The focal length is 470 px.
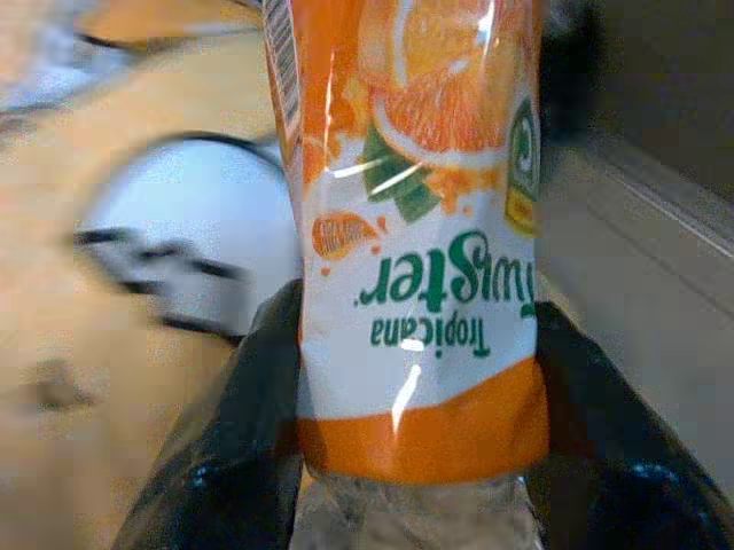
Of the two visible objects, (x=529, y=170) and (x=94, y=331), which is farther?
(x=94, y=331)

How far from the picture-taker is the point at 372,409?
0.065 m

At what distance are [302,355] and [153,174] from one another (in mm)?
171

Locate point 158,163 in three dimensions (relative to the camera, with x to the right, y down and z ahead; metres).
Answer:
(-0.096, -0.050, 0.211)

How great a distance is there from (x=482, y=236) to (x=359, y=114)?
0.026 m

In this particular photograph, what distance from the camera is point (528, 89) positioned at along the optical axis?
7.0 centimetres

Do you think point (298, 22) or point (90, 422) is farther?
point (90, 422)

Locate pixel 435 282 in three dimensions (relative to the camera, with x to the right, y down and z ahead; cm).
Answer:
(0.9, 0.1, 6.4)

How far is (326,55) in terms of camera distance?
7.3 centimetres

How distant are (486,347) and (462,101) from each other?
0.115ft

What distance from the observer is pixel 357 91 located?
70 millimetres

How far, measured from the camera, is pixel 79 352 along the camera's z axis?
0.619 ft

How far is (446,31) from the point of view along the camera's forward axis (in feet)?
0.217

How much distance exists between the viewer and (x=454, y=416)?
0.208ft

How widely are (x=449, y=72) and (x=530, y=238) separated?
0.027 m

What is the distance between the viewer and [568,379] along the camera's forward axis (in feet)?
0.214

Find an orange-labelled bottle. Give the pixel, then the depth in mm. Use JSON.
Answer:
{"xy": [419, 229], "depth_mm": 65}
